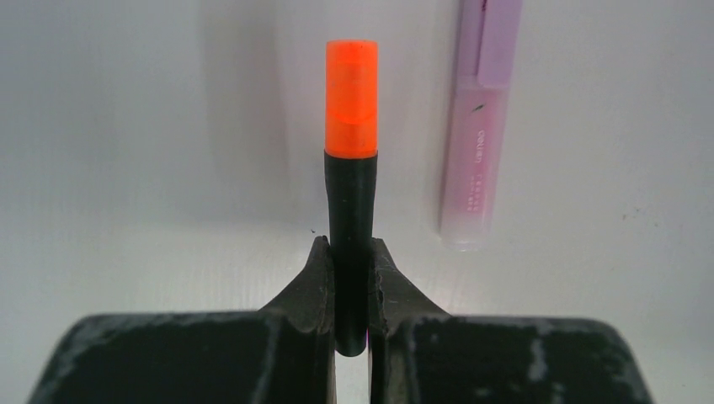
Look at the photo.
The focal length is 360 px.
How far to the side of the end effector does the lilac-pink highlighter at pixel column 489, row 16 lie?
right by 0.056 meters
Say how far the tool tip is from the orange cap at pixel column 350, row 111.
approx. 0.064 meters
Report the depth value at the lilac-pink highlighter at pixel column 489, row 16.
approx. 0.149 meters
